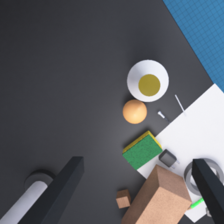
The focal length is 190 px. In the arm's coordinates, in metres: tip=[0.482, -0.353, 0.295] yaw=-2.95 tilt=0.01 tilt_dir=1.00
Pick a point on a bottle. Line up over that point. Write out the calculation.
Bottle: pixel (147, 80)
Where the gripper would land: (140, 99)
Gap right in the picture ≈ 0.010 m
Gap up in the picture ≈ 0.037 m
Picture right, in the arm's axes = (cos(yaw), sin(yaw)) = (cos(-2.95), sin(-2.95)) = (-0.982, -0.190)
Picture up, in the arm's axes = (-sin(yaw), cos(yaw)) = (0.190, -0.982)
Move = gap right * picture right + gap up * picture up = 0.010 * (-0.982, -0.190) + 0.037 * (0.190, -0.982) = (-0.003, -0.038) m
Goal = tip + move = (0.482, -0.353) + (-0.003, -0.038) = (0.479, -0.391) m
Length of the move = sqrt((-0.003)^2 + (-0.038)^2) = 0.038 m
Lined up already (within 0.02 m)? 0.038 >= 0.02, so no
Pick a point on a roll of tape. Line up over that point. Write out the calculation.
Roll of tape: pixel (188, 174)
Where the gripper would land: (140, 99)
Gap right in the picture ≈ 0.129 m
Gap up in the picture ≈ -0.218 m
Picture right, in the arm's axes = (cos(yaw), sin(yaw)) = (cos(-2.95), sin(-2.95)) = (-0.982, -0.190)
Picture up, in the arm's axes = (-sin(yaw), cos(yaw)) = (0.190, -0.982)
Move = gap right * picture right + gap up * picture up = 0.129 * (-0.982, -0.190) + (-0.218) * (0.190, -0.982) = (-0.168, 0.190) m
Goal = tip + move = (0.482, -0.353) + (-0.168, 0.190) = (0.314, -0.163) m
Length of the move = sqrt((-0.168)^2 + 0.190^2) = 0.254 m
Lined up already (within 0.02 m)? 0.254 >= 0.02, so no
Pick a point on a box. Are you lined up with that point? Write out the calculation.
Box: pixel (159, 199)
Where the gripper would land: (140, 99)
Gap right in the picture ≈ 0.048 m
Gap up in the picture ≈ -0.235 m
Picture right, in the arm's axes = (cos(yaw), sin(yaw)) = (cos(-2.95), sin(-2.95)) = (-0.982, -0.190)
Picture up, in the arm's axes = (-sin(yaw), cos(yaw)) = (0.190, -0.982)
Move = gap right * picture right + gap up * picture up = 0.048 * (-0.982, -0.190) + (-0.235) * (0.190, -0.982) = (-0.092, 0.222) m
Goal = tip + move = (0.482, -0.353) + (-0.092, 0.222) = (0.390, -0.131) m
Length of the move = sqrt((-0.092)^2 + 0.222^2) = 0.240 m
Lined up (within 0.02 m)? 0.240 >= 0.02, so no
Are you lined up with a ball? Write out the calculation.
Ball: pixel (134, 111)
Where the gripper would land: (140, 99)
Gap right in the picture ≈ -0.012 m
Gap up in the picture ≈ -0.044 m
Picture right, in the arm's axes = (cos(yaw), sin(yaw)) = (cos(-2.95), sin(-2.95)) = (-0.982, -0.190)
Picture up, in the arm's axes = (-sin(yaw), cos(yaw)) = (0.190, -0.982)
Move = gap right * picture right + gap up * picture up = -0.012 * (-0.982, -0.190) + (-0.044) * (0.190, -0.982) = (0.003, 0.045) m
Goal = tip + move = (0.482, -0.353) + (0.003, 0.045) = (0.485, -0.308) m
Length of the move = sqrt(0.003^2 + 0.045^2) = 0.045 m
Lined up (within 0.02 m)? 0.045 >= 0.02, so no
